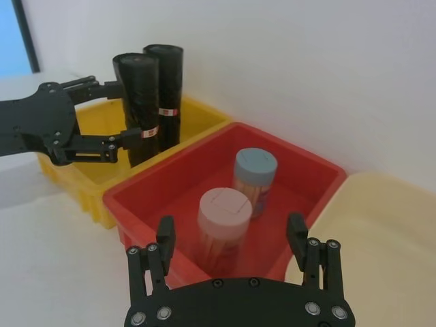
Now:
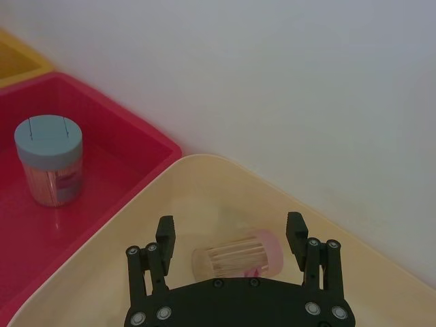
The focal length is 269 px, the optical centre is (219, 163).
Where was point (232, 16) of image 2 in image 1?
[394, 60]
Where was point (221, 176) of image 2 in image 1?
[383, 192]
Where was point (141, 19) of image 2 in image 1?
[307, 75]
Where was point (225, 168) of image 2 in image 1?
[387, 184]
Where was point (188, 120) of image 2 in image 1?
[345, 148]
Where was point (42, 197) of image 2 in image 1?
hidden
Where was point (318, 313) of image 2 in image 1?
on the gripper
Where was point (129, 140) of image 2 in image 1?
[295, 168]
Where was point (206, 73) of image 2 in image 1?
[366, 106]
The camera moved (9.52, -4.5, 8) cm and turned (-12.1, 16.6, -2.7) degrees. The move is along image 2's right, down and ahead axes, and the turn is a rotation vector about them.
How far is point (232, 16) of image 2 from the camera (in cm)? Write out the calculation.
In image 1: (394, 60)
Lens distortion: small
With the camera's turn undone = (394, 60) rotated by (12.1, -16.6, 2.7) degrees = (315, 15)
Disparity in x = 315 - 232 = 83 px
Pixels from centre = 315 - 219 = 96 px
Depth = (focal length * move right - pixels from centre * move ahead) / disparity = (269 * 9.52 - 96 * 8) / 83 = (2560.88 - 768) / 83 = 1792.88 / 83 = 21.6 cm
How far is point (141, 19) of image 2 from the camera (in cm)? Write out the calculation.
In image 1: (307, 75)
Lens distortion: small
With the camera's turn undone = (307, 75) rotated by (12.1, -16.6, 2.7) degrees = (236, 16)
Disparity in x = 236 - 141 = 95 px
Pixels from centre = 236 - 219 = 17 px
Depth = (focal length * move right - pixels from centre * move ahead) / disparity = (269 * 9.52 - 17 * 8) / 95 = (2560.88 - 136) / 95 = 2424.88 / 95 = 25.5 cm
